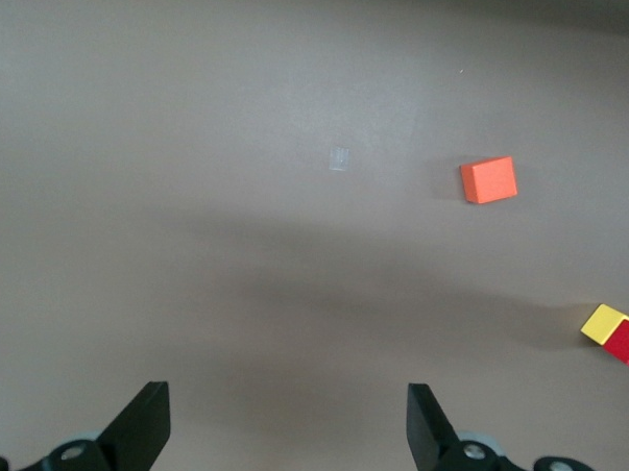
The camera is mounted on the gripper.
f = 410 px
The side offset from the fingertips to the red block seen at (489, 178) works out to 225 millimetres to the right.
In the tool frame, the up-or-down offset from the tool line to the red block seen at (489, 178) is 108 millimetres up.
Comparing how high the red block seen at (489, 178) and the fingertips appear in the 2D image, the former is higher.
